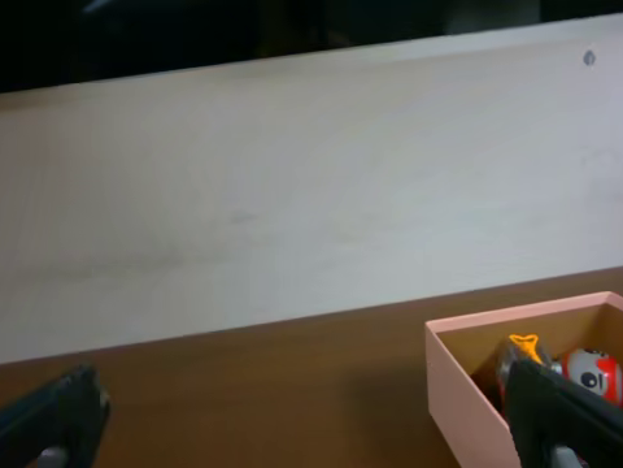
Work out how far the red ball located at (593,375) is from the camera's viewpoint. (Unit: inches) Round it.
Answer: 15 in.
What distance is there between the red ball located at (593,375) and the pale board located at (283,195) in inches? Round it.
Answer: 17 in.
How far does the pale board located at (283,195) lie from the point of view of this shot in inches? Round it.
Answer: 24 in.
Say how far the spot at (21,90) is from the spot at (514,407). (Unit: inches) Round it.
Answer: 27 in.
Is the spot at (396,373) or the spot at (317,42) the nearer one?
Answer: The spot at (396,373).
Is the spot at (1,255) less than 10 in away from where the picture was taken? Reply YES or NO.
Answer: NO.
What's the camera depth reading for the spot at (514,407) in inches? Round it.
Answer: 4 in.
Between the spot at (396,373) and the spot at (565,99), how far is it in inches? Round it.
Answer: 18 in.
